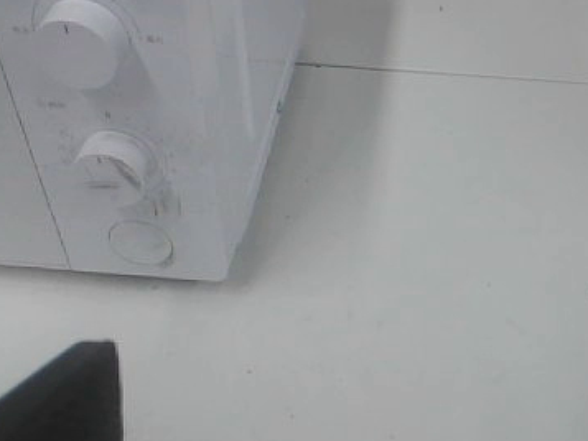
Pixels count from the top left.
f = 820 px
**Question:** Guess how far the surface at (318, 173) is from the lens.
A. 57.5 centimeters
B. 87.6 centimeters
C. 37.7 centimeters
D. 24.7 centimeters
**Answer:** A. 57.5 centimeters

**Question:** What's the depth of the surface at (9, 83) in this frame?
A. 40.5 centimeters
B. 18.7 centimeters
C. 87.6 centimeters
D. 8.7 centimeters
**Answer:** A. 40.5 centimeters

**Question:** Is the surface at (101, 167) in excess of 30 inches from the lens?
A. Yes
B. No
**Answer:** B. No

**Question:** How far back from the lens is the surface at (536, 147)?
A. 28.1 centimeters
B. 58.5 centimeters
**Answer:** B. 58.5 centimeters

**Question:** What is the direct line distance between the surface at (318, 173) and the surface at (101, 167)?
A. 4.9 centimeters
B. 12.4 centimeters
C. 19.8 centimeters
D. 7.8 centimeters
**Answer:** C. 19.8 centimeters

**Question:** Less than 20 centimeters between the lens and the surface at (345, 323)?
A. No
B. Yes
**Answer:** A. No

